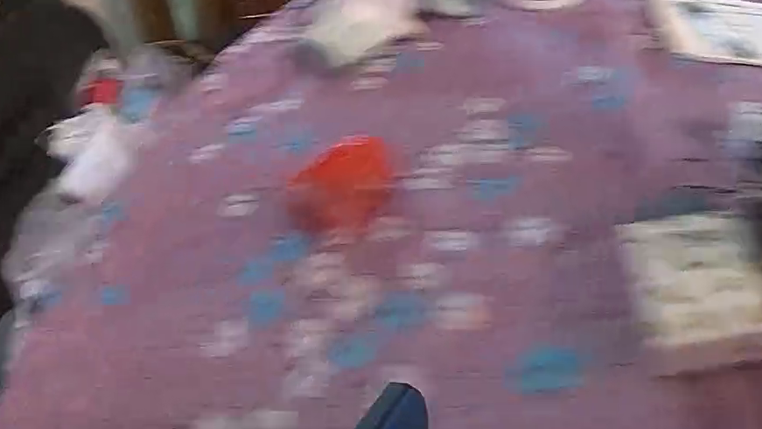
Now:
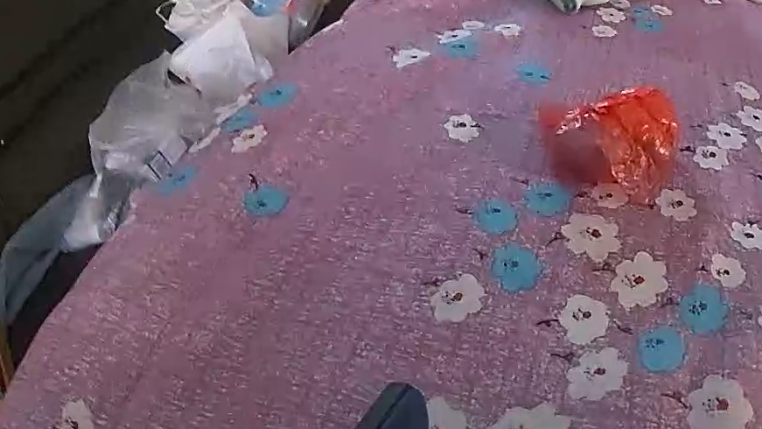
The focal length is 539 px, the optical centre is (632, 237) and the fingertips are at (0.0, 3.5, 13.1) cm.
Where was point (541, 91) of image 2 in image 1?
[303, 155]
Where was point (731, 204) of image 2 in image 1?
[440, 216]
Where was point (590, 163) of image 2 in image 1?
[319, 212]
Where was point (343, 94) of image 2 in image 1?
[157, 198]
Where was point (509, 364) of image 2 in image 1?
[252, 379]
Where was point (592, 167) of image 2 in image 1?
[323, 215]
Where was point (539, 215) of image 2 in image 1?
[285, 262]
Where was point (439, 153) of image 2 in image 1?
[219, 230]
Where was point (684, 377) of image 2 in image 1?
[370, 369]
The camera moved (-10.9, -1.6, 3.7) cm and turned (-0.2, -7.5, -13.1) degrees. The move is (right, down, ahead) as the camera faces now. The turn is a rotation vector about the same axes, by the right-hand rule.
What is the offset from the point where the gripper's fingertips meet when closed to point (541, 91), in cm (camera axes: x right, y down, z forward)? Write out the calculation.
In image 1: (303, 155)
Lens distortion: too large to triangulate
Estimated depth: about 29.1 cm
Right of the camera: about -5.1 cm
Down from the camera: about -8.2 cm
Offset = (right, down, depth) - fingertips = (-5.1, -8.2, 29.1) - (0.0, 3.5, 13.1) = (-5.1, -11.7, 16.0) cm
Is that point where the fingertips would close? no
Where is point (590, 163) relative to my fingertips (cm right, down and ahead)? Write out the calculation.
In image 1: (319, 212)
Lens distortion: too large to triangulate
Estimated depth: about 22.7 cm
Right of the camera = (x - centre x) * depth / focal length = (590 - 632) * 22.7 / 539 = -1.8 cm
Down from the camera = (y - centre y) * depth / focal length = (163 - 237) * 22.7 / 539 = -3.1 cm
Offset = (right, down, depth) - fingertips = (-1.8, -3.1, 22.7) - (0.0, 3.5, 13.1) = (-1.8, -6.6, 9.6) cm
Is that point where the fingertips would close? no
